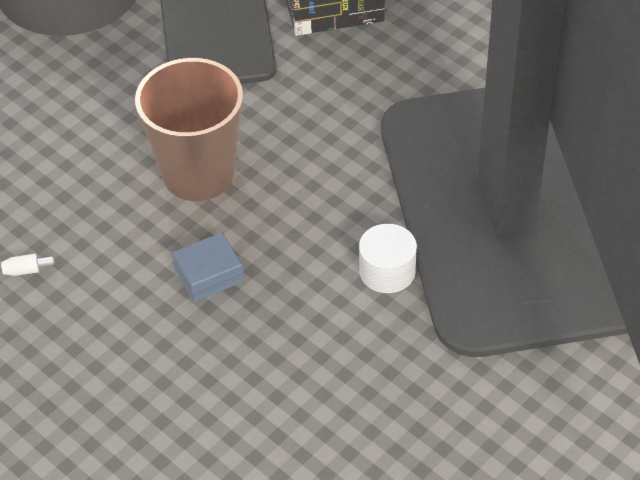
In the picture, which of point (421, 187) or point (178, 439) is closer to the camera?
point (178, 439)

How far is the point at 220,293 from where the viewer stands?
3.415 feet

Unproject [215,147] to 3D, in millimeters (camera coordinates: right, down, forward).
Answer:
(-68, -60, 1043)

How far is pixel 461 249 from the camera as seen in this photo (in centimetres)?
104.6

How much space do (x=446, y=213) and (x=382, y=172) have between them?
62mm

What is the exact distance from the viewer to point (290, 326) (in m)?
1.02

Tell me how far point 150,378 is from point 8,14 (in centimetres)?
34.7

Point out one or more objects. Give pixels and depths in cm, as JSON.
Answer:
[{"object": "cup", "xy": [192, 109], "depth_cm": 109.3}, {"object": "cap", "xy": [387, 258], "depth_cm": 102.3}]

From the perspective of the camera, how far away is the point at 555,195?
1.07 meters

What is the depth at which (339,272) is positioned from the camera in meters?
1.05

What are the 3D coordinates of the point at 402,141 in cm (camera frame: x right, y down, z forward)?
(5.7, -6.8, 110.6)

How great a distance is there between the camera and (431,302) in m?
1.02

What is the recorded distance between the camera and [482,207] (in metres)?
1.07

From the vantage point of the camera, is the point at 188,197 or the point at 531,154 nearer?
the point at 531,154

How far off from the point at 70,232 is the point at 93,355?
0.337 ft

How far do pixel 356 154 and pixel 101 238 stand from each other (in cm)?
18.5

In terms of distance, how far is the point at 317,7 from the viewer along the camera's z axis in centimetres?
116.9
